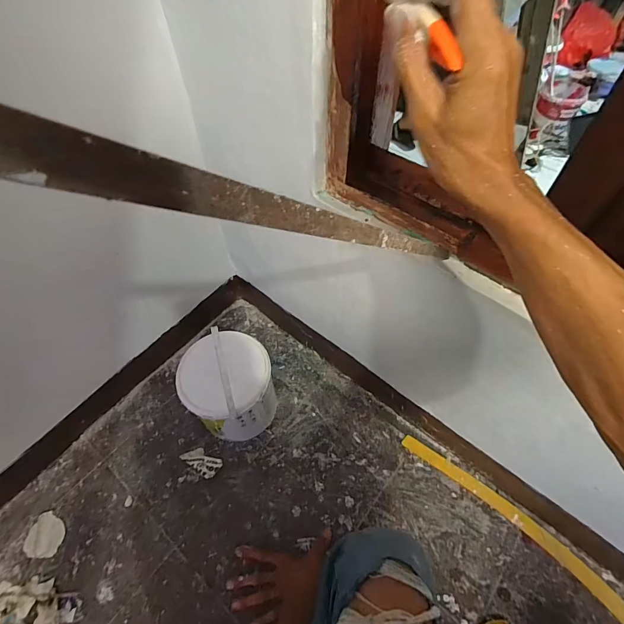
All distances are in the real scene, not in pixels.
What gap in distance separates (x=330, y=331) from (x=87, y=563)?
2.099ft

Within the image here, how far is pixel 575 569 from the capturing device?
0.686 m

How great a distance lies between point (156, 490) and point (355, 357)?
1.641 ft

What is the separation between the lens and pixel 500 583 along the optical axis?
67.1cm

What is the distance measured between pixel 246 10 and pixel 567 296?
451mm

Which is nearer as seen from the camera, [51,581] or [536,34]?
[51,581]

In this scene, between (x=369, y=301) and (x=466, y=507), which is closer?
(x=369, y=301)

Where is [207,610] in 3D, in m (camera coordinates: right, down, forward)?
(-0.184, 0.526, 0.648)

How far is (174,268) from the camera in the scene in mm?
820

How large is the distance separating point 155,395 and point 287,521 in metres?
0.420

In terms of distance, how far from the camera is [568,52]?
189.5cm

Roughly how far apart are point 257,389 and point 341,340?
21.4 cm

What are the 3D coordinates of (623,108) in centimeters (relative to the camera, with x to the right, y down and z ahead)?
(46.3, -30.3, 54.7)

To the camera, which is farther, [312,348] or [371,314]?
[312,348]

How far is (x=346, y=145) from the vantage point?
0.477 metres

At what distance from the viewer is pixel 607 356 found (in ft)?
0.807

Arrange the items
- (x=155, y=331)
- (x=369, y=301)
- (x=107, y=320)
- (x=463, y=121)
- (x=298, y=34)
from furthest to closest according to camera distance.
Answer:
(x=155, y=331), (x=107, y=320), (x=369, y=301), (x=298, y=34), (x=463, y=121)

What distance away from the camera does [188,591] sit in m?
0.670

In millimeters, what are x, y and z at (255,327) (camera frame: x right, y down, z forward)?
(-151, 40, 980)

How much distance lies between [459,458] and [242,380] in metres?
0.485

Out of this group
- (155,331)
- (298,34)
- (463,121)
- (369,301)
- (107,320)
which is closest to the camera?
(463,121)

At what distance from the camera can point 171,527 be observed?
72.1 centimetres

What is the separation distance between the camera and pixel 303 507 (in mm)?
744
